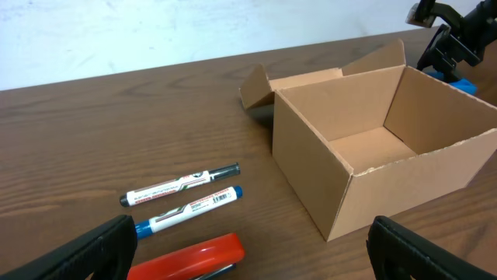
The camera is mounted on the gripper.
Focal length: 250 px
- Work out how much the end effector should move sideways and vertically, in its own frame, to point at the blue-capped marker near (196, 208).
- Move 57 millimetres left and 110 millimetres down.
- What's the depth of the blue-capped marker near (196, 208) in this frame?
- Its depth is about 267 millimetres.
